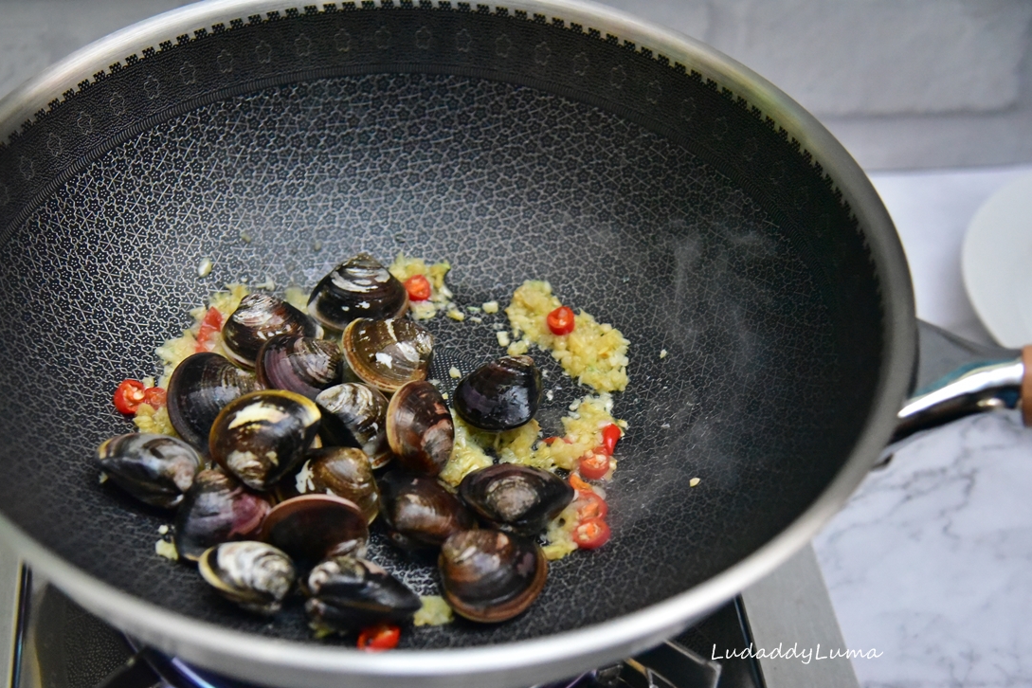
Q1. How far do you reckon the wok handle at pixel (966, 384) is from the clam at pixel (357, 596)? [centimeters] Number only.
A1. 20.2

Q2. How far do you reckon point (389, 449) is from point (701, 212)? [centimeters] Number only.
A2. 16.0

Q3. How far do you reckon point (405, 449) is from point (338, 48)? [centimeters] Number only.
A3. 17.4

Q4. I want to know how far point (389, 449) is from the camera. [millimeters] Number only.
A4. 461

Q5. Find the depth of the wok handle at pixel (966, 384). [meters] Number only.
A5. 0.388

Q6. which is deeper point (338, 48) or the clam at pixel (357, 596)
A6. point (338, 48)

